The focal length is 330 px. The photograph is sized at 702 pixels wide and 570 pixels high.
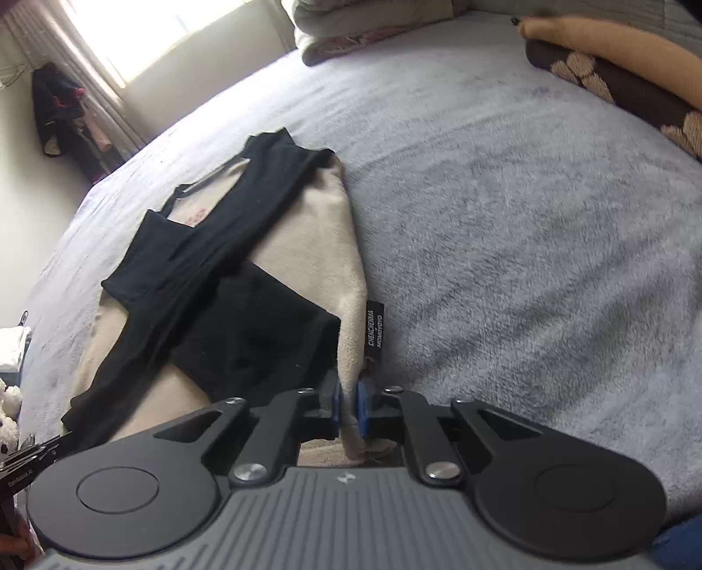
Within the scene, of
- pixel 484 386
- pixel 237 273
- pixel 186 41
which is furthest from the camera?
pixel 186 41

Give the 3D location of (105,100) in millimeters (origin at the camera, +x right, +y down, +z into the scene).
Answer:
(-1893, -1549, 1678)

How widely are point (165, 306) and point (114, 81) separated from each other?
284.2cm

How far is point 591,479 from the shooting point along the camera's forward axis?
0.143 feet

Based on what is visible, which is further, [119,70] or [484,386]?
[119,70]

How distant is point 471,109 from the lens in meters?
0.285

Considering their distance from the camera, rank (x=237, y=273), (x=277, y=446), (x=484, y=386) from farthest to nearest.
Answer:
(x=237, y=273) > (x=484, y=386) > (x=277, y=446)

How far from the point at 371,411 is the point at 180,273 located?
271 mm

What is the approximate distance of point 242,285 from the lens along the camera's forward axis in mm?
239

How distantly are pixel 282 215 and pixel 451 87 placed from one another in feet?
0.903

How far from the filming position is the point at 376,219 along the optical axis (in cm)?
24.0

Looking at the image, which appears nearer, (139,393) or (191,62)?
(139,393)

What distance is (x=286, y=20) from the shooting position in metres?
1.664

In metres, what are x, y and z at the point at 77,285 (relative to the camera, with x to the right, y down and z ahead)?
(-0.583, -0.027, 0.531)

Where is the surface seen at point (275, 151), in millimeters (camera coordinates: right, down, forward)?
(-90, -186, 380)

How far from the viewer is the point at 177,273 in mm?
298

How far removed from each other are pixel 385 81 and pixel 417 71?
2.18 inches

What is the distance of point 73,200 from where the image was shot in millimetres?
1825

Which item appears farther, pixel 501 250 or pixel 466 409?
pixel 501 250

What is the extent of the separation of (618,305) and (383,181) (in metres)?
0.205

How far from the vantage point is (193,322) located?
0.801ft

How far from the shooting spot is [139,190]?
0.727 metres

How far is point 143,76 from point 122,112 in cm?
33.3
